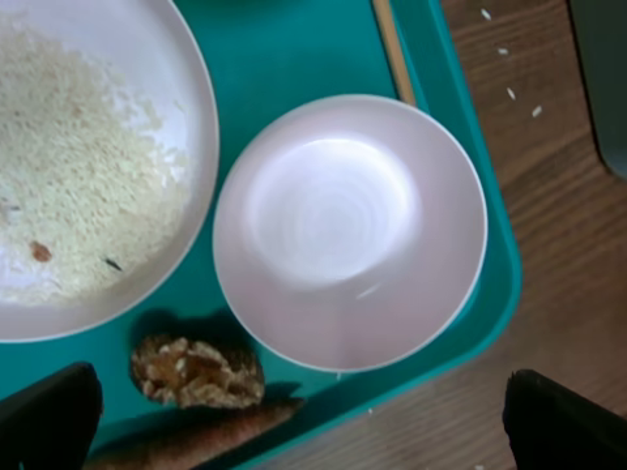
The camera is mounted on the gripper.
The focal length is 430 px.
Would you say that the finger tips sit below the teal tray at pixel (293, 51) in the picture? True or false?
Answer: true
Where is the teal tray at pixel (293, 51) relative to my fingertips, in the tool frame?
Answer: left 0.005 m, up 0.062 m and forward 0.156 m
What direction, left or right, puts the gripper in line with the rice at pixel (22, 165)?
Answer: left
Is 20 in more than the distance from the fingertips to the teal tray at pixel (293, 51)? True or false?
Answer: true
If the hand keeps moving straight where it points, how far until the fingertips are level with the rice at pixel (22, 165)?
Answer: around 0.113 m
